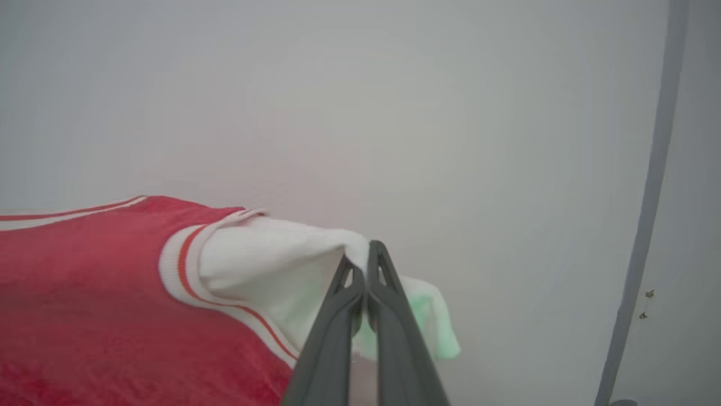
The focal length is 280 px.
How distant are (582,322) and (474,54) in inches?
13.07

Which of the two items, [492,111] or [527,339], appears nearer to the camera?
[492,111]

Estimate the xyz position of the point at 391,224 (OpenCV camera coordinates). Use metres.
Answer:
(0.035, 0.023, 0.306)

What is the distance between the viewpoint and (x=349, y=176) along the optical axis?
1.026ft

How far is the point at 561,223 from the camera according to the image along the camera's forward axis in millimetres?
286

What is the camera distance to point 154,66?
29.1 centimetres

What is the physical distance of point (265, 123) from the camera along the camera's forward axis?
30.7 cm

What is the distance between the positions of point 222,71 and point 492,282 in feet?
1.23

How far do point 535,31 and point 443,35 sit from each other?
0.259 ft

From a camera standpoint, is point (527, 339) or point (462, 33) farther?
point (527, 339)

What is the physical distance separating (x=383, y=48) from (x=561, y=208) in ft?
0.78

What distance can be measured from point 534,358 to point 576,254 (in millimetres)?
156

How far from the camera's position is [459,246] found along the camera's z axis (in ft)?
1.01

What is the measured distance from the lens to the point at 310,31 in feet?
0.86

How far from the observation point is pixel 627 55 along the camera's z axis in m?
0.25

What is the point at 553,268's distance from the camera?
1.004 feet

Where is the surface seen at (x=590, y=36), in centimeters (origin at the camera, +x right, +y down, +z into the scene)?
(20.6, -15.0, 24.2)

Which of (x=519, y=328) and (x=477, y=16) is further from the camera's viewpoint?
(x=519, y=328)

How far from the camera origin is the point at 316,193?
32.7 centimetres

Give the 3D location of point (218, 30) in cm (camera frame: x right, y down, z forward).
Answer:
(-14.2, -17.5, 27.6)

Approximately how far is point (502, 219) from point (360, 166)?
0.524 feet
